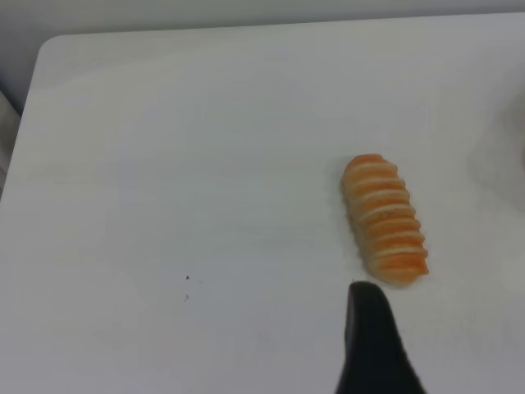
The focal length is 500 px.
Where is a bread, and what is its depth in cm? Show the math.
Position in the image: (381, 213)
Endpoints: (360, 155), (407, 284)
Apparent size = sqrt((407 - 360)^2 + (284 - 155)^2) = 137 px
Real size ≈ 14.7 cm
Depth = focal length * real size / apparent size = 500 * 14.7 / 137 = 53.6 cm
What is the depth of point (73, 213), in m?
0.548
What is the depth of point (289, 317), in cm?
49.0
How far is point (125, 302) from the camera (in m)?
0.499
